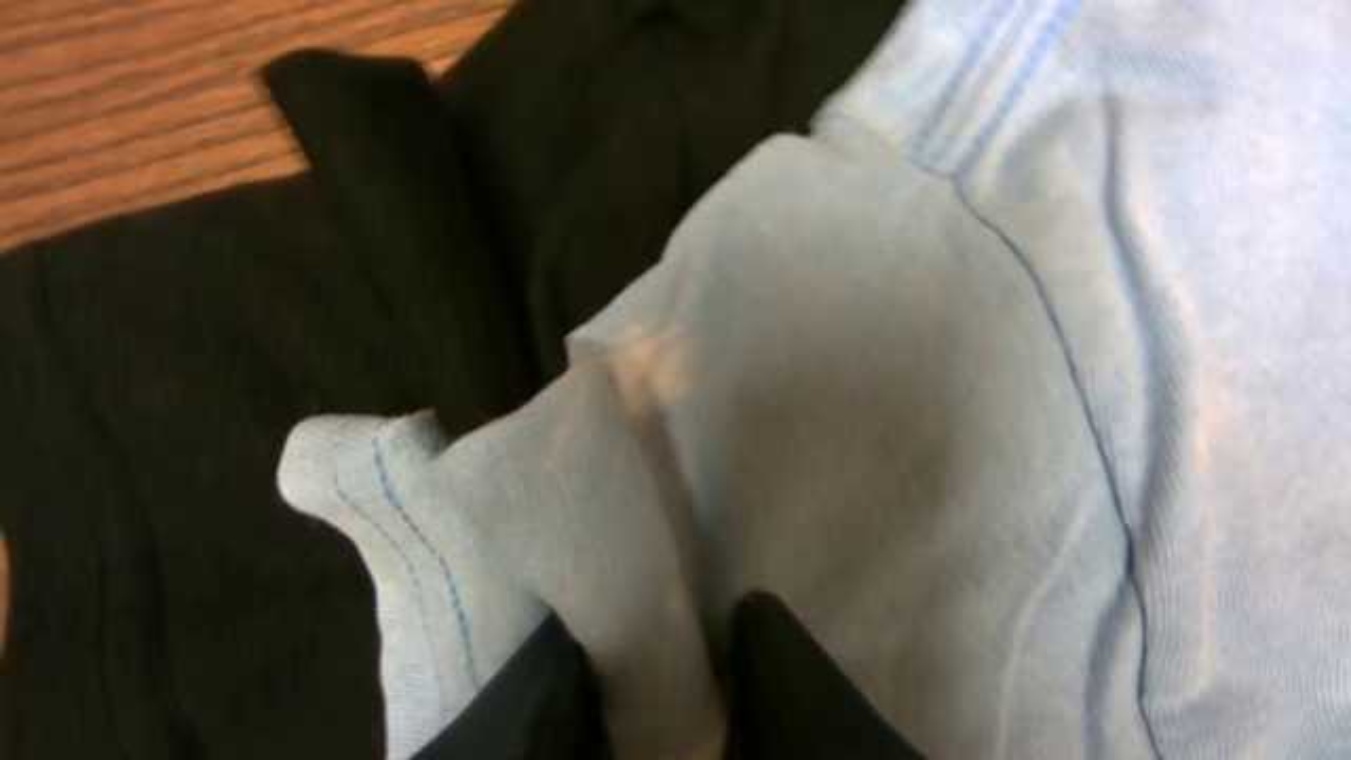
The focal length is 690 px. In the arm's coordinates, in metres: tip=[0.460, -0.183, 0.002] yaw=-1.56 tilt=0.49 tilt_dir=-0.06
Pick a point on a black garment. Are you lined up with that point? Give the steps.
Black garment: pixel (372, 286)
Spot straight below the gripper: (668, 628)
Offset right in the picture ≈ -0.042 m
Offset up in the picture ≈ 0.047 m
Picture right, in the arm's axes = (cos(yaw), sin(yaw)) = (cos(-1.56), sin(-1.56)) = (0.011, -1.000)
Picture up, in the arm's axes = (-sin(yaw), cos(yaw)) = (1.000, 0.011)
Move = offset right × picture right + offset up × picture up = -0.042 × (0.011, -1.000) + 0.047 × (1.000, 0.011) = (0.047, 0.043) m
Goal = tip + move = (0.460, -0.183) + (0.047, 0.043) = (0.507, -0.140) m
Distance to move = √(0.047² + 0.043²) = 0.064 m
Lined up (within 0.02 m)? 0.064 ≥ 0.02, so no
